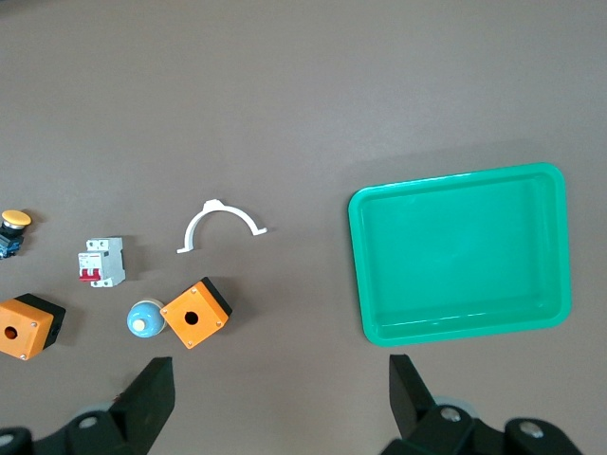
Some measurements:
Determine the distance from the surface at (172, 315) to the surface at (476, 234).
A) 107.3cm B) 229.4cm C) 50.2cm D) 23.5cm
C
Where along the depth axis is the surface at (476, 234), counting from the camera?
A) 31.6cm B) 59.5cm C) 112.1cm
B
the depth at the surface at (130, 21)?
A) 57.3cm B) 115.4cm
A
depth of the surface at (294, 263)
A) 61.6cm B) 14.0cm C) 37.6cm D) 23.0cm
A
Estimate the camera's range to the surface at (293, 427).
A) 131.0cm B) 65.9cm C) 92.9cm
B
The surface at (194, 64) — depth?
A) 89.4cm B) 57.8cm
B
